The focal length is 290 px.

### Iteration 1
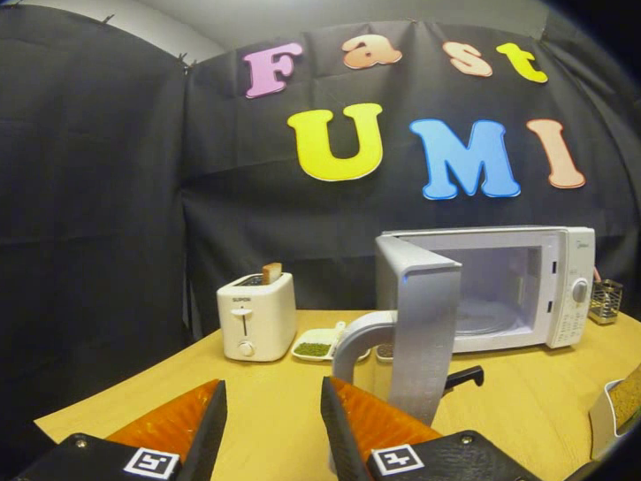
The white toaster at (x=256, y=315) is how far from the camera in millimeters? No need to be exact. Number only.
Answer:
490
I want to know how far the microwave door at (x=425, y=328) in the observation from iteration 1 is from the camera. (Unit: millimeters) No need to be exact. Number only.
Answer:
126
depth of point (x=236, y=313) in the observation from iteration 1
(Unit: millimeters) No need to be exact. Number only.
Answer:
482

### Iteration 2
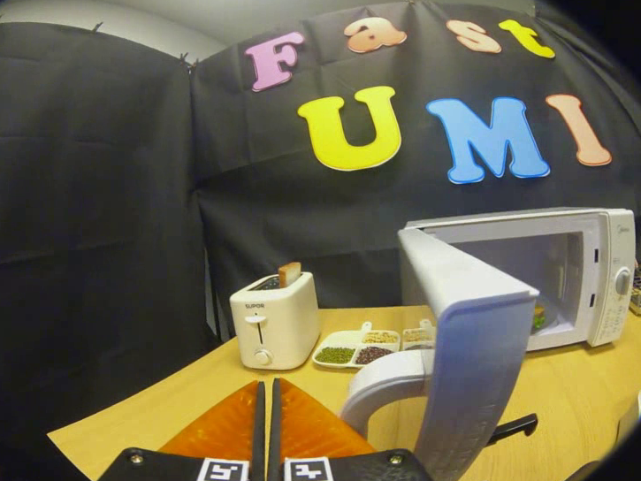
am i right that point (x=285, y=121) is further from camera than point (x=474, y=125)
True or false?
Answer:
True
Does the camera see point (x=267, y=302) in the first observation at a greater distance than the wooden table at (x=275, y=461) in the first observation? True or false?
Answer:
True
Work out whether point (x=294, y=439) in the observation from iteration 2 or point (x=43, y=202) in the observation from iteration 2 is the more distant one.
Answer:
point (x=43, y=202) in the observation from iteration 2
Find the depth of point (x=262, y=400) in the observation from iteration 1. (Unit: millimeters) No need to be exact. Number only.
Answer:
351
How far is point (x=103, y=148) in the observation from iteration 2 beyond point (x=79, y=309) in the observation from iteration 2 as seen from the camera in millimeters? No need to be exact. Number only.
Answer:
114
